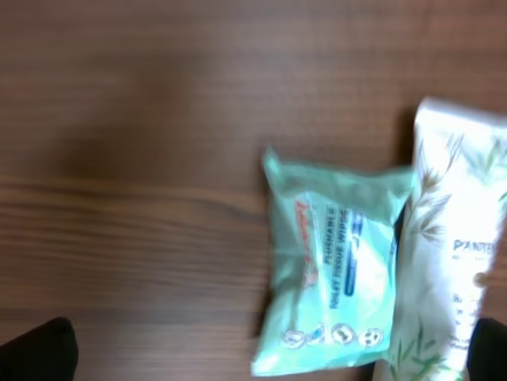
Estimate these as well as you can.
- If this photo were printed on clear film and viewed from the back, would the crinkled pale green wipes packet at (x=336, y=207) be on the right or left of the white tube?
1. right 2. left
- 1. right
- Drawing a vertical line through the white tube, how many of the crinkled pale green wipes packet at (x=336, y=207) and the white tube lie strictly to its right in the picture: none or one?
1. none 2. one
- 1. none
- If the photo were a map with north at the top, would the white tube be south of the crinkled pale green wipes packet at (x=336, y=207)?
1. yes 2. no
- 2. no
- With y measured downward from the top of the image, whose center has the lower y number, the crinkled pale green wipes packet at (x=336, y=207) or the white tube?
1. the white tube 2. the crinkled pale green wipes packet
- 1. the white tube
